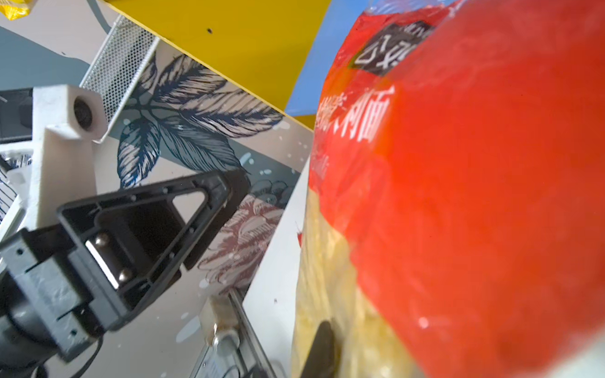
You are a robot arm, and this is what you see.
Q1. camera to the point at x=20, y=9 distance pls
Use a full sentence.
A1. From the viewpoint of this photo, the point at x=20, y=9 is 29.9 cm away.

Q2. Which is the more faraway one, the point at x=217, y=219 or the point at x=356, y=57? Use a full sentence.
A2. Of the point at x=217, y=219 and the point at x=356, y=57, the one farther from the camera is the point at x=217, y=219.

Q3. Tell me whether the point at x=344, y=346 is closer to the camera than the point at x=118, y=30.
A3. yes

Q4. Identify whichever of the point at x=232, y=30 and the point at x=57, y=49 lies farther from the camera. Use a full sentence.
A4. Of the two, the point at x=232, y=30 and the point at x=57, y=49, the farther is the point at x=57, y=49.

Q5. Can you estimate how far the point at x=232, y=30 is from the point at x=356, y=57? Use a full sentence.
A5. In the real scene, the point at x=356, y=57 and the point at x=232, y=30 are separated by 35.0 cm, point to point.

